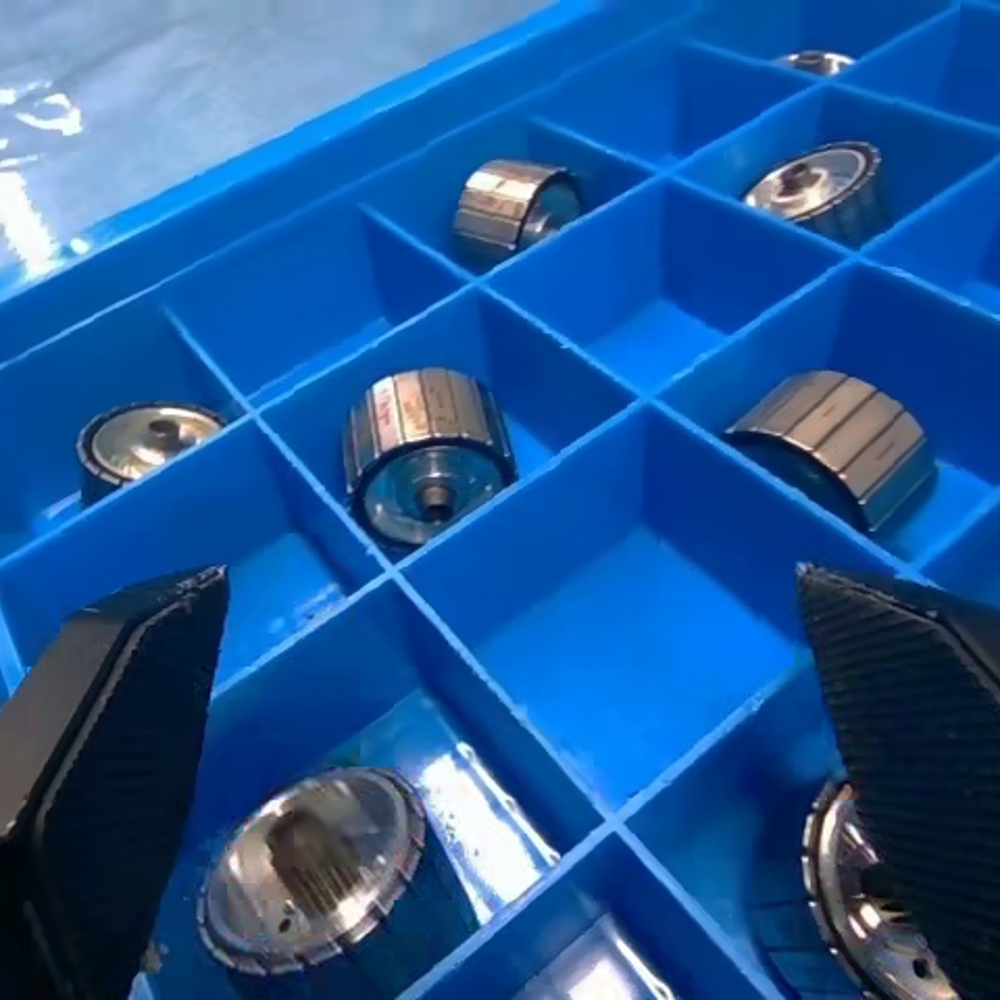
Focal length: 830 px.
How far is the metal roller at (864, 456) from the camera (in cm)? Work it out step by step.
True size ≈ 3.0 cm
Endpoints: (772, 394), (917, 492)
Size in pixels = sqrt((917 - 772)^2 + (492 - 394)^2) = 175 px
Depth = focal length * true size / size in pixels = 830 * 3.0 / 175 = 14.2 cm
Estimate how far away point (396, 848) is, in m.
0.112
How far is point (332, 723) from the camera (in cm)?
14.6
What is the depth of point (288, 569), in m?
0.177
